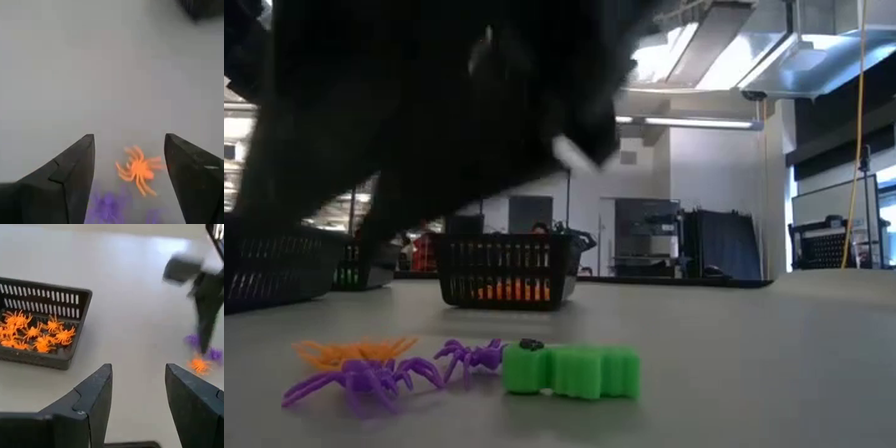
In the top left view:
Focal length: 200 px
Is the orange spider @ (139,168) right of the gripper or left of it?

right

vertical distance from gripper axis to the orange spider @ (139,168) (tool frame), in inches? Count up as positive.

-1.3

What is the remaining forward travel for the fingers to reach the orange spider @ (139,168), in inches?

1.0

